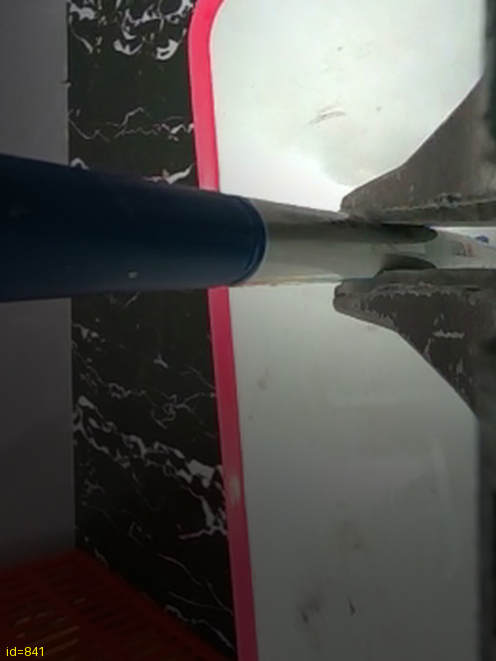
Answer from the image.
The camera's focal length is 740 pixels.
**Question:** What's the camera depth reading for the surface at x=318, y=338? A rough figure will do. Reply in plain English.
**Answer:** The surface at x=318, y=338 sits about 21 cm away.

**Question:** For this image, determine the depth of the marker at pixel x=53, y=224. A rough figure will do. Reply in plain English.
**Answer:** The camera is 6 cm from the marker at pixel x=53, y=224.

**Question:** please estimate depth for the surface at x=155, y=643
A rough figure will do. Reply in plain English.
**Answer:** 57 cm.

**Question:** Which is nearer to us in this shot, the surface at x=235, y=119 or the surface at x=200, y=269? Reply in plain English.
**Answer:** The surface at x=200, y=269 sits closer.

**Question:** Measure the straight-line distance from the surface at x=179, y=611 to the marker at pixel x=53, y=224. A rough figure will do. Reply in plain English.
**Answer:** Roughly 59 cm in a straight line.

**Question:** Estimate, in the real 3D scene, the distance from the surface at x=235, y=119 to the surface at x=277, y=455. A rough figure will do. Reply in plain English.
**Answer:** Close to 10 cm.

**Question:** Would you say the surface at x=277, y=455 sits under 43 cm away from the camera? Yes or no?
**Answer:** Yes.

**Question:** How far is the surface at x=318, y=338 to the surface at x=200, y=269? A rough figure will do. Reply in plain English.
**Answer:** Close to 13 cm.

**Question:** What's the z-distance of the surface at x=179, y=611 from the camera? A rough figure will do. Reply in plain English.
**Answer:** The surface at x=179, y=611 sits about 60 cm away.

